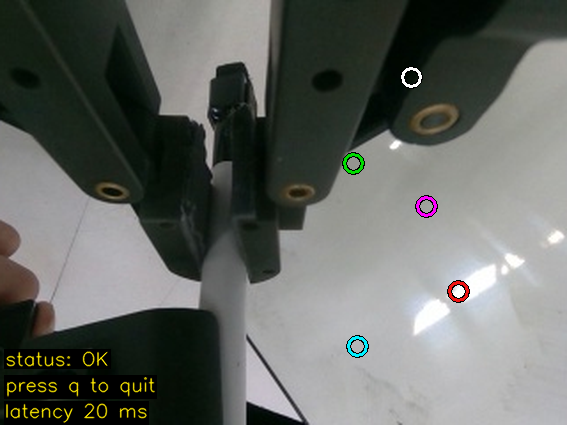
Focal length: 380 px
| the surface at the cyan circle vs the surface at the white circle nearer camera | The surface at the white circle |
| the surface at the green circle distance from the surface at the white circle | 143 mm |
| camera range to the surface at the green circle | 199 mm |
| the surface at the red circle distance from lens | 181 mm |
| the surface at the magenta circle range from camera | 182 mm |
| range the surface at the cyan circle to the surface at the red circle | 66 mm |
